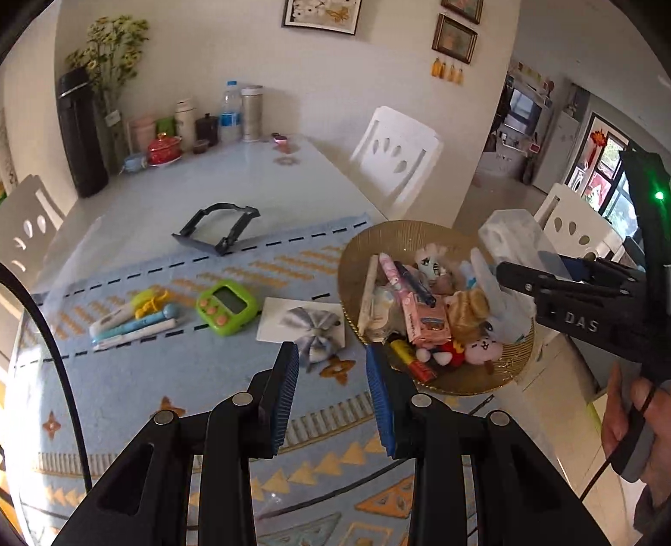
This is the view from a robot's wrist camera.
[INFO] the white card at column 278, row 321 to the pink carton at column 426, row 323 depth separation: 55 mm
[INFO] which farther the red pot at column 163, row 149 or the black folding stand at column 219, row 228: The red pot
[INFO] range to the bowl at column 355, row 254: 332 mm
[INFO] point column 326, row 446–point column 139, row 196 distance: 654 mm
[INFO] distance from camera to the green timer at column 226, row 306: 298 mm
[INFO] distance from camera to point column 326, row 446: 219 mm
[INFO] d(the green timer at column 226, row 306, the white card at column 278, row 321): 67 mm
